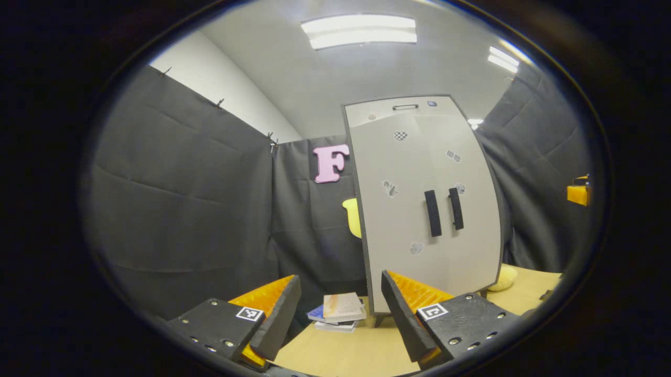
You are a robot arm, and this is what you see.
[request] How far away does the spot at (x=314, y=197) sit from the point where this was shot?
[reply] The spot at (x=314, y=197) sits about 1.292 m away.
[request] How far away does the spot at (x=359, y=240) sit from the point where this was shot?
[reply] The spot at (x=359, y=240) sits about 1.129 m away.
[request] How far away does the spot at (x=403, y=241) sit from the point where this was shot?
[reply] The spot at (x=403, y=241) sits about 0.465 m away.
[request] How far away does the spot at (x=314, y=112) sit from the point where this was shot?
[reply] The spot at (x=314, y=112) sits about 2.762 m away.
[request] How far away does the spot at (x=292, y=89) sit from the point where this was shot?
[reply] The spot at (x=292, y=89) sits about 2.147 m away.
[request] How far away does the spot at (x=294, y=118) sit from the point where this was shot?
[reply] The spot at (x=294, y=118) sits about 2.905 m away.
